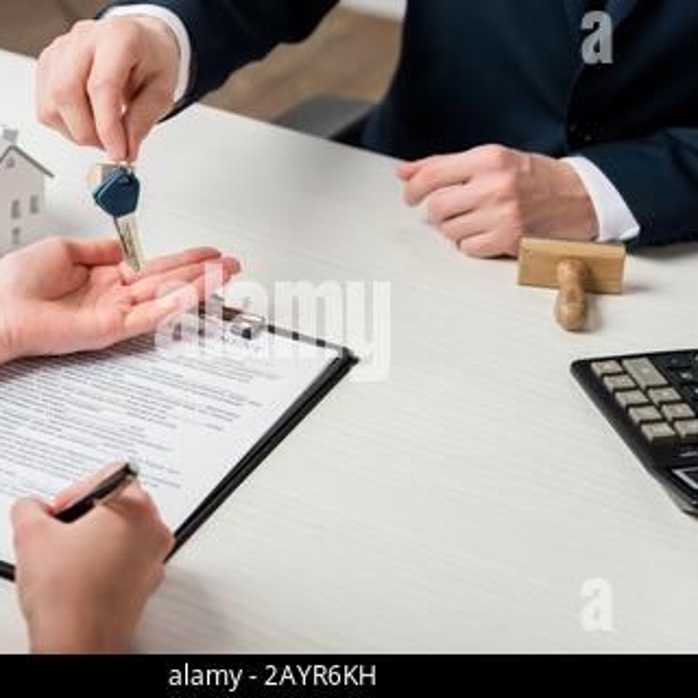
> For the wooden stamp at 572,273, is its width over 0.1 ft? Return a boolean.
true
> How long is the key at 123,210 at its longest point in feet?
0.2 ft
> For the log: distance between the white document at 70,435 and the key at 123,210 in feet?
0.6 ft
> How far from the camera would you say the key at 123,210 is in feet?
4.6 ft
